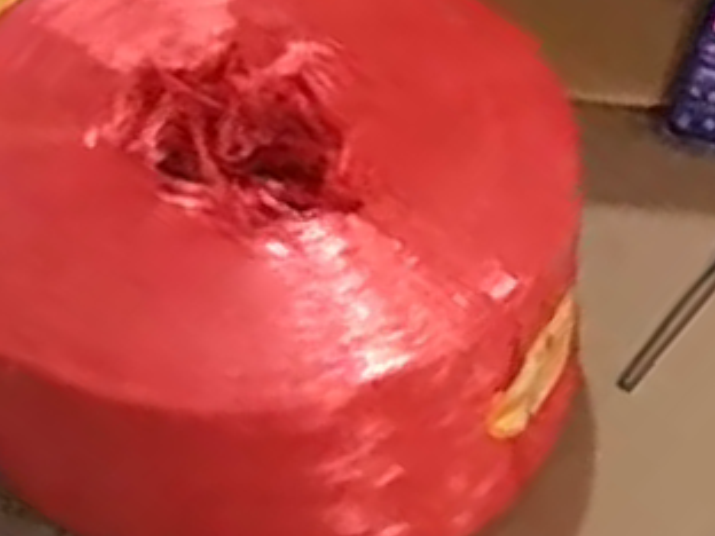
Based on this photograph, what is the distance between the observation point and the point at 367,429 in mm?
570

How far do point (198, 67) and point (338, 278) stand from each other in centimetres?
14.3

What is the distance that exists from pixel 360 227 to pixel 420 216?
2.4 cm

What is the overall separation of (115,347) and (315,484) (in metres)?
0.09

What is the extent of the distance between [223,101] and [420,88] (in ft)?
0.28

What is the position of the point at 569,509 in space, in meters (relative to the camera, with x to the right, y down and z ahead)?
(0.089, 0.102, 0.643)

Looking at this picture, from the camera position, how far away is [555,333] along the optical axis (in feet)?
2.00

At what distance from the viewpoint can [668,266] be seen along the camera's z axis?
741mm

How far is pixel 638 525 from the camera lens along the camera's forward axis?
654 millimetres

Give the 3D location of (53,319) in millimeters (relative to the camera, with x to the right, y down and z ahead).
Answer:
(-106, 18, 569)

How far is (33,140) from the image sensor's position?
0.64 meters

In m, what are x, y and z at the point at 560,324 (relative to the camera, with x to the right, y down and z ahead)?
(0.081, 0.023, 0.612)

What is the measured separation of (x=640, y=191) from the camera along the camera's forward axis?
775 mm

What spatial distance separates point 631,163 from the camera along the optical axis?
2.577 ft

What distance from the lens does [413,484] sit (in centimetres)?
60.2

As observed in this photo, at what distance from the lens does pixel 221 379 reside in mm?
545

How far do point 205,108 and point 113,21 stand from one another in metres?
0.06
